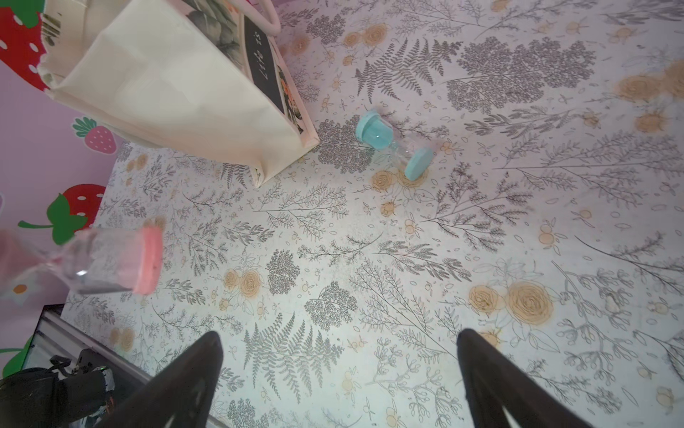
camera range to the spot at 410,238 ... 30.7 centimeters
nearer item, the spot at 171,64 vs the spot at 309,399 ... The spot at 171,64
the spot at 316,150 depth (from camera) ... 39.2 centimeters
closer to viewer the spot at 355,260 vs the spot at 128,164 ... The spot at 355,260
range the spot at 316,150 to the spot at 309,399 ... 32.8 centimeters
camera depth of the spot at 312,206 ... 37.1 centimeters
